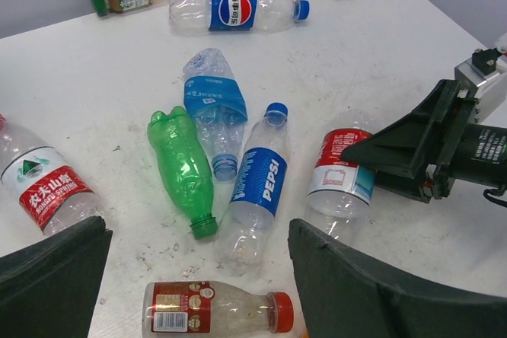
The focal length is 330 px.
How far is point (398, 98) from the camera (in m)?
0.508
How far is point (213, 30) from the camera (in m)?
0.555
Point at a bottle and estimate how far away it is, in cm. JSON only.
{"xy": [58, 199], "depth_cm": 35.2}
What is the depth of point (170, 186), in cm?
37.7
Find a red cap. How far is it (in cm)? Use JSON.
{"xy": [282, 298], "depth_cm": 33.2}
